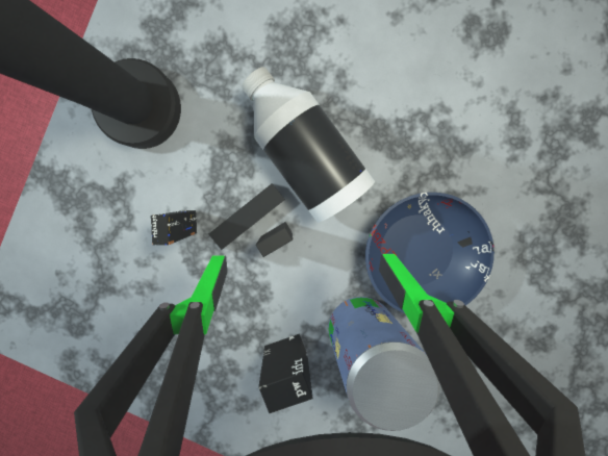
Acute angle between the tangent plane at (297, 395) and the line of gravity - 90°
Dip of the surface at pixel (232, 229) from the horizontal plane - 0°
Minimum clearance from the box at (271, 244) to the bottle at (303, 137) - 0.03 m
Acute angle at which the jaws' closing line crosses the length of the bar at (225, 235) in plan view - 38°
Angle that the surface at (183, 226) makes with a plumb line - 0°
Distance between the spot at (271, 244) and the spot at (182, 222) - 0.09 m
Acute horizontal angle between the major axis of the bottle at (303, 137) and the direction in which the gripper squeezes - 54°
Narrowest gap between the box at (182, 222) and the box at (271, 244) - 0.07 m
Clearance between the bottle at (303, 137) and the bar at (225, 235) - 0.02 m
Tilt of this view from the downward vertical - 7°
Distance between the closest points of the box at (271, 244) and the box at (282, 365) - 0.11 m
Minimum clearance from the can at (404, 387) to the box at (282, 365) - 0.03 m
